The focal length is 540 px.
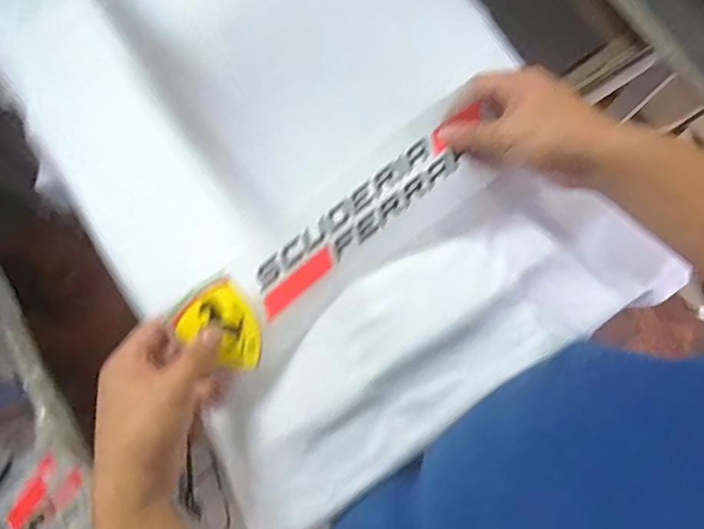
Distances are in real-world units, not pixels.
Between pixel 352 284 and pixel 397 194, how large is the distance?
3.43 inches

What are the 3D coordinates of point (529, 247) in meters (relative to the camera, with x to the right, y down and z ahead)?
(0.157, -0.015, 0.475)

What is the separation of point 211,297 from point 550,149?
284mm

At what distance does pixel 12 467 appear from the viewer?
547 mm

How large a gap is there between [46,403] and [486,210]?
0.519m

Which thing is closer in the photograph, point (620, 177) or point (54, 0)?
point (620, 177)

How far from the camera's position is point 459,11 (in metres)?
0.509

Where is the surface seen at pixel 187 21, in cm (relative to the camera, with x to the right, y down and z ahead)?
(-15.8, -23.4, 51.4)

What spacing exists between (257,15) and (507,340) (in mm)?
382

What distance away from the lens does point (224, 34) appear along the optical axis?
0.509 meters

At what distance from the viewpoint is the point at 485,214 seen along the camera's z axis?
0.475m

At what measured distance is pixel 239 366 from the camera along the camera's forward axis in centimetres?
43.6

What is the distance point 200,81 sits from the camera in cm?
50.0

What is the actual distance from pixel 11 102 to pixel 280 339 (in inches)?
13.45

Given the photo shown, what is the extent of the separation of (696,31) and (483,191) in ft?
0.984

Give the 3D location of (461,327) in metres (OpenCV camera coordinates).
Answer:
(0.096, 0.055, 0.468)

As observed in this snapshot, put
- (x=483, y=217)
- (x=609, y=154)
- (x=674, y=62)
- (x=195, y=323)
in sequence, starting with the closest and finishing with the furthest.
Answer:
(x=609, y=154) < (x=195, y=323) < (x=483, y=217) < (x=674, y=62)

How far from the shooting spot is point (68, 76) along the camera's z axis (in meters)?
0.497

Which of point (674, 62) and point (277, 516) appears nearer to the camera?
point (277, 516)

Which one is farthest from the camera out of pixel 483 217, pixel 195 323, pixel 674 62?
pixel 674 62

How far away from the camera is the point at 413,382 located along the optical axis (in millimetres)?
462

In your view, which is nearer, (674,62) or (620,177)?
(620,177)

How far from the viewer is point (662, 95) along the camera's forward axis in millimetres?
585
